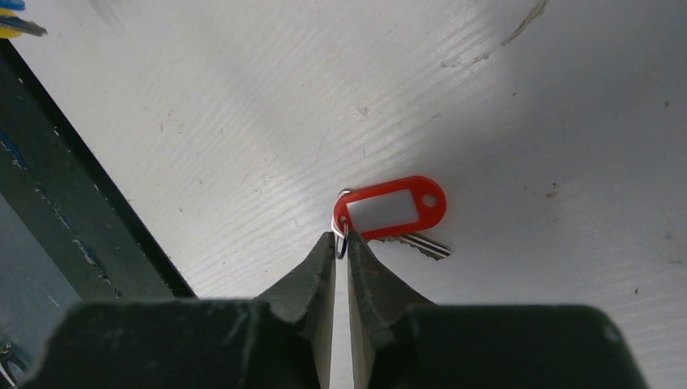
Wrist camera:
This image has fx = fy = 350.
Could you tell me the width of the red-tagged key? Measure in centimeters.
2.3 cm
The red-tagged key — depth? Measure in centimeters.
14.5 cm
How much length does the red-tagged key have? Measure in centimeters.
5.0 cm
